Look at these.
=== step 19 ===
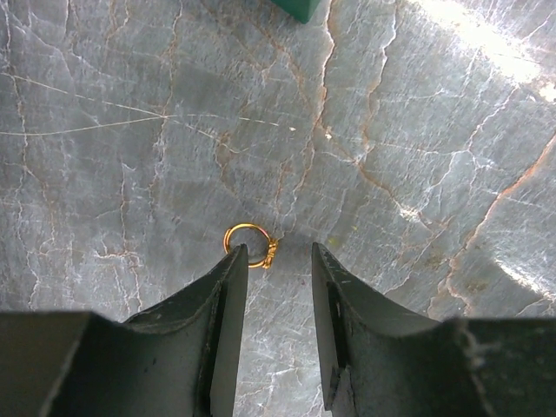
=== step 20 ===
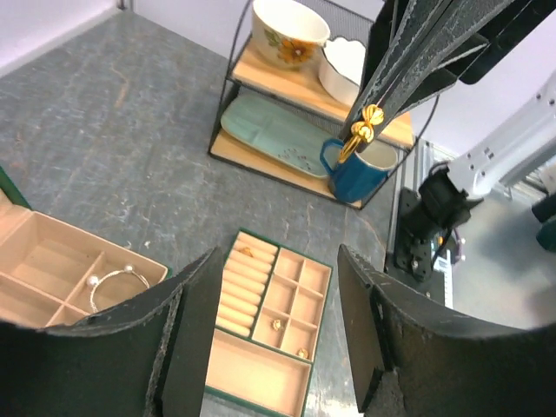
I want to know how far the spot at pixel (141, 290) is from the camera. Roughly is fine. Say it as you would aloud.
Four hundred twenty-two millimetres

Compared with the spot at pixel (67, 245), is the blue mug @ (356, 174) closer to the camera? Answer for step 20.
Nope

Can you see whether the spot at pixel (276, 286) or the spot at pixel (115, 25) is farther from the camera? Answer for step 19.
The spot at pixel (276, 286)

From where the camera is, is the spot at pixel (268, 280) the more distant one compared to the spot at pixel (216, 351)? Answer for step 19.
Yep

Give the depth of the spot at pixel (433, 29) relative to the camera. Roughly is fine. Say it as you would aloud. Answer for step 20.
One hundred twenty millimetres

